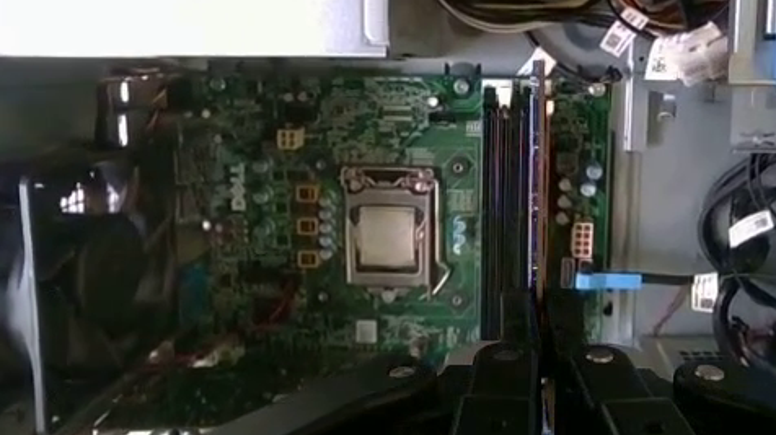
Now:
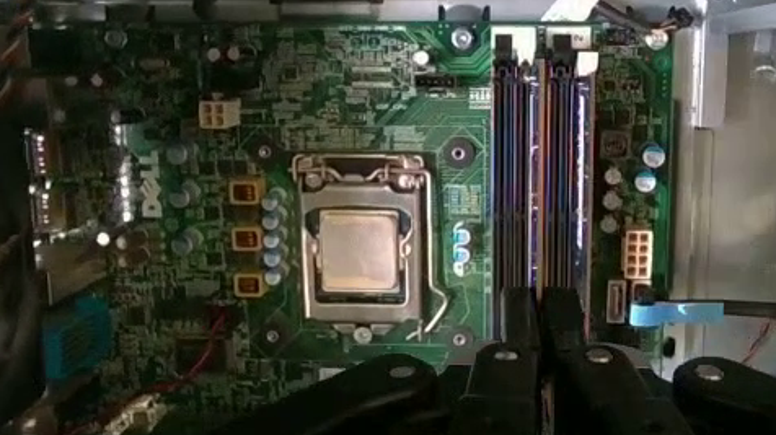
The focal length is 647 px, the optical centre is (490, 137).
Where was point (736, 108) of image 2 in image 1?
[655, 137]
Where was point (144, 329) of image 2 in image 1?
[230, 291]
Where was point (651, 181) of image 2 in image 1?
[592, 188]
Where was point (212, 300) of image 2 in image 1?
[280, 270]
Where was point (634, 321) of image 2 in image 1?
[579, 286]
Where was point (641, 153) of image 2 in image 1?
[585, 169]
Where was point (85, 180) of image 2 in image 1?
[192, 183]
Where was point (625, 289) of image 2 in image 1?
[574, 265]
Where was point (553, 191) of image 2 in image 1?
[524, 195]
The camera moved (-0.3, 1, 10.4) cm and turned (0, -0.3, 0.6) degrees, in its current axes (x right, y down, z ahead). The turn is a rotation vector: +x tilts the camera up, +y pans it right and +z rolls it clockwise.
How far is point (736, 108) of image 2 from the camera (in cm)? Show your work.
Same point in image 1: (655, 137)
Lens distortion: small
Corrected for the turn = (655, 137) rotated by (0, 0.3, -0.6) degrees = (659, 135)
Shift in x = 659 - 736 = -77 px
Pixels from centre = 659 - 490 = 169 px
Depth = (focal length × move right - pixels from centre × move ahead) / shift = (647 × (-0.3) - 169 × 10.4) / (-77) = (-194.1 - 1757.6) / (-77) = -1951.7 / (-77) = 25.3 cm
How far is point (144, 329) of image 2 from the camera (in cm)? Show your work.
Same point in image 1: (230, 291)
Lens distortion: small
Corrected for the turn = (230, 291) rotated by (0, 0.3, -0.6) degrees = (236, 293)
Shift in x = 236 - 144 = 92 px
Pixels from centre = 236 - 490 = -254 px
Depth = (focal length × move right - pixels from centre × move ahead) / shift = (647 × (-0.3) - (-254) × 10.4) / 92 = (-194.1 - (-2641.6)) / 92 = 2447.5 / 92 = 26.6 cm
